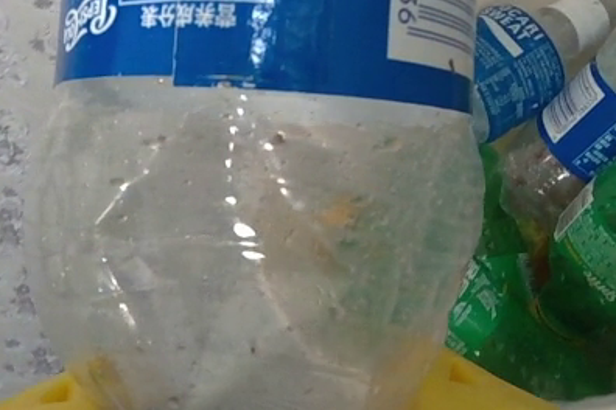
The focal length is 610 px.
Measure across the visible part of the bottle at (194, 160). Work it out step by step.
Physical size ≈ 6.0 cm
Edges: (39, 160), (481, 162)
Apparent size = √((481 − 39)² + (162 − 160)²) = 442 px
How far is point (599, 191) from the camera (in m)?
0.252
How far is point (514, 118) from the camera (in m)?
0.311
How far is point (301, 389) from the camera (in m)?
0.069
